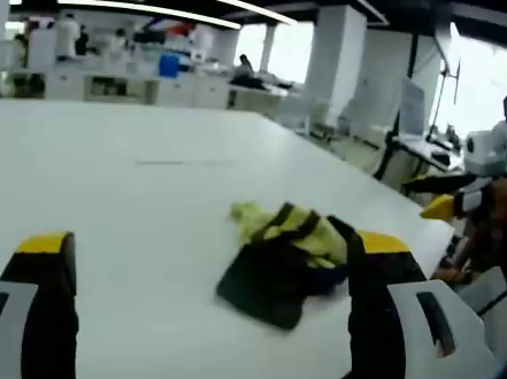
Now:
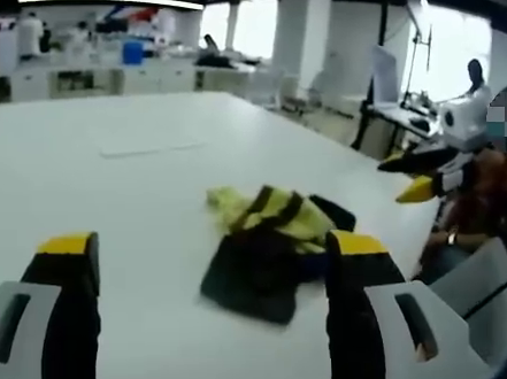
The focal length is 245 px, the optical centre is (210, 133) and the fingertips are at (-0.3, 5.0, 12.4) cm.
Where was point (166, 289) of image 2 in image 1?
[183, 289]
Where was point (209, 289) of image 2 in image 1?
[224, 293]
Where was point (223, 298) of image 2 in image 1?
[237, 301]
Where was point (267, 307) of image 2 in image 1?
[277, 313]
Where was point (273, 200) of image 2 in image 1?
[292, 216]
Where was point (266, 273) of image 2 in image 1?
[279, 282]
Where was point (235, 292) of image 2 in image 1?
[248, 297]
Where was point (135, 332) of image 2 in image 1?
[147, 326]
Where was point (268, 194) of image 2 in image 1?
[288, 210]
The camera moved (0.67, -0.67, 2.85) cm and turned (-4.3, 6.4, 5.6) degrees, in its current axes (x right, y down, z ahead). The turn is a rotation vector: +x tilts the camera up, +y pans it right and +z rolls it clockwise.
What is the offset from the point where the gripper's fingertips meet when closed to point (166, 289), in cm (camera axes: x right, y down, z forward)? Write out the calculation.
In image 1: (183, 289)
Lens distortion: too large to triangulate
Depth by eye ≈ 24.2 cm
Right of the camera ≈ -5.3 cm
Down from the camera ≈ 18.5 cm
Offset = (right, down, depth) - fingertips = (-5.3, 18.5, 24.2) - (-0.3, 5.0, 12.4) = (-5.0, 13.5, 11.8) cm
Is that point where the fingertips would close? no
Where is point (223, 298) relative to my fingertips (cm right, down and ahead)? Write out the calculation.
In image 1: (237, 301)
Lens distortion: too large to triangulate
Depth by eye ≈ 23.2 cm
Right of the camera ≈ 1.4 cm
Down from the camera ≈ 18.7 cm
Offset = (right, down, depth) - fingertips = (1.4, 18.7, 23.2) - (-0.3, 5.0, 12.4) = (1.7, 13.7, 10.8) cm
Is that point where the fingertips would close? no
